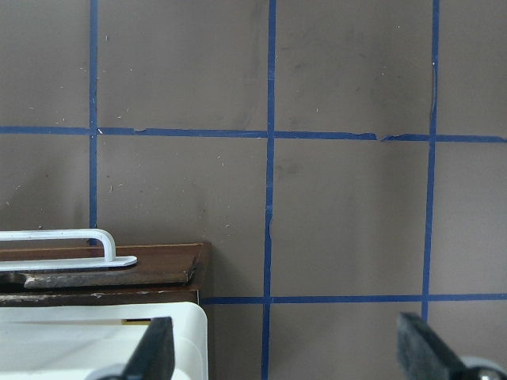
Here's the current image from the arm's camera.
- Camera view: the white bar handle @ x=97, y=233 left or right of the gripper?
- Should be left.
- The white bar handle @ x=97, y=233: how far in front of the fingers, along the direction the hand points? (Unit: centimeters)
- Something like 22.6 cm.
